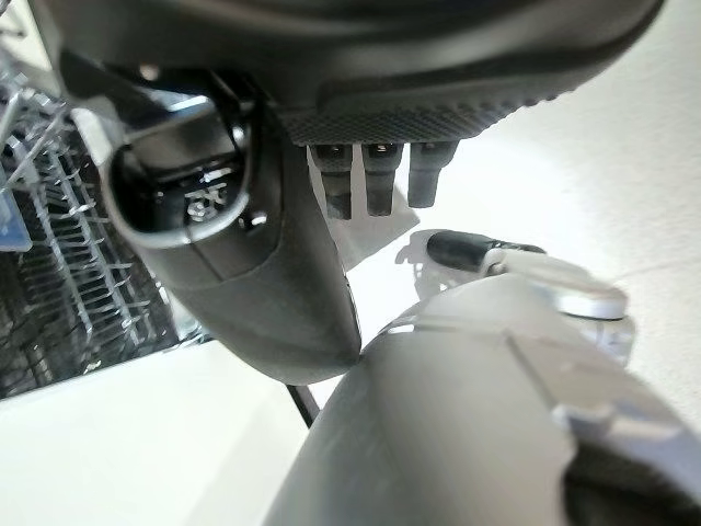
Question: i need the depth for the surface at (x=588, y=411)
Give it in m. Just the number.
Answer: 0.078

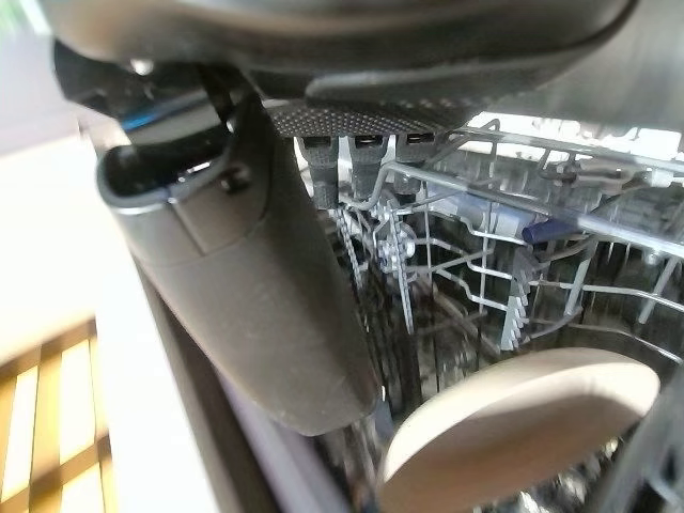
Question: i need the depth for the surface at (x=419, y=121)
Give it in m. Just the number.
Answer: 0.072

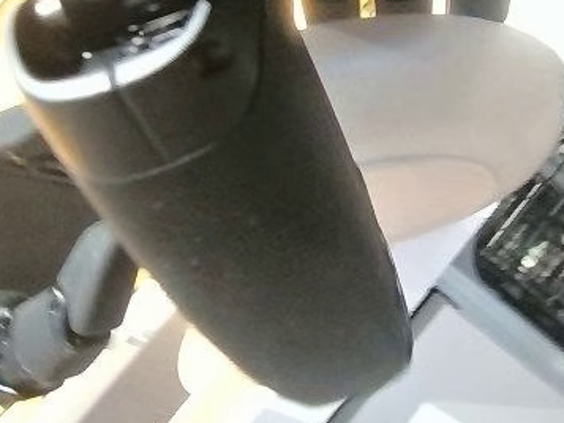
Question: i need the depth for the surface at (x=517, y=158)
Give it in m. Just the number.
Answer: 0.124

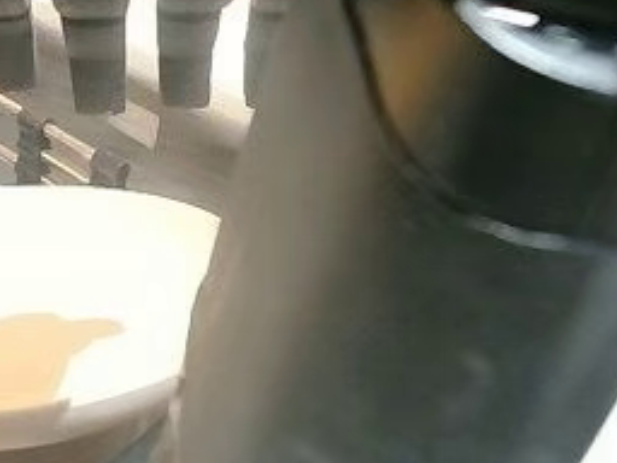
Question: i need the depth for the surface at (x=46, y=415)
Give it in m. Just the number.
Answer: 0.195

